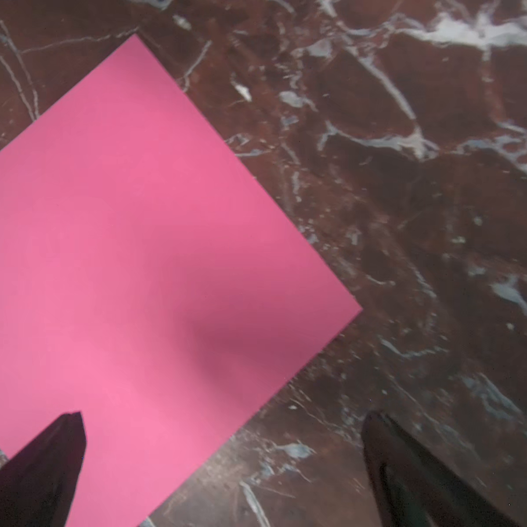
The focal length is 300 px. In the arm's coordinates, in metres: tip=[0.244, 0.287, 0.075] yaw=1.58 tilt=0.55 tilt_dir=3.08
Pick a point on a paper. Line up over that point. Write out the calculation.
Paper: at (110, 282)
Going straight down, the gripper lands at: (217, 372)
Error right in the image: about -0.059 m
Error up in the image: about 0.045 m
Image right, in the arm's axes = (cos(yaw), sin(yaw)) = (cos(1.58), sin(1.58)) = (-0.009, 1.000)
Image up, in the arm's axes = (-sin(yaw), cos(yaw)) = (-1.000, -0.009)
Move = error right * image right + error up * image up = -0.059 * (-0.009, 1.000) + 0.045 * (-1.000, -0.009) = (-0.044, -0.059) m
Goal = tip + move = (0.244, 0.287) + (-0.044, -0.059) = (0.200, 0.228) m
Length of the move = sqrt((-0.044)^2 + (-0.059)^2) = 0.074 m
Lined up before the move (within 0.02 m)? 0.074 >= 0.02, so no
